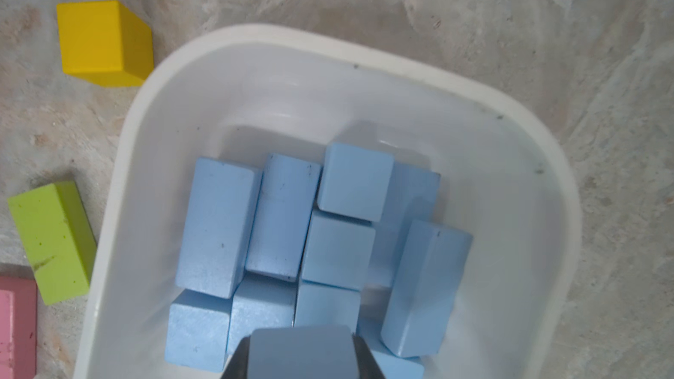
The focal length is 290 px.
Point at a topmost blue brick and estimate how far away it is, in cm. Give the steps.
Location: (357, 172)
Opposite edges: (347, 215), (361, 148)
Size in pixels = sqrt((361 - 347)**2 + (215 - 148)**2) = 68 px
Actual size ~ 3.1 cm
Distance from the camera = focal length * actual size / size in pixels = 290 * 3.1 / 68 = 13.2 cm
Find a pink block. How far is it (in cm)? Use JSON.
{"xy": [0, 296], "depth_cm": 16.8}
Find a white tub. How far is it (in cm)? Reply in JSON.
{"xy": [257, 89], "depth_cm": 14.3}
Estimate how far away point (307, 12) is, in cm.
16.1
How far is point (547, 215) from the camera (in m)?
0.11
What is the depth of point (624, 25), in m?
0.15
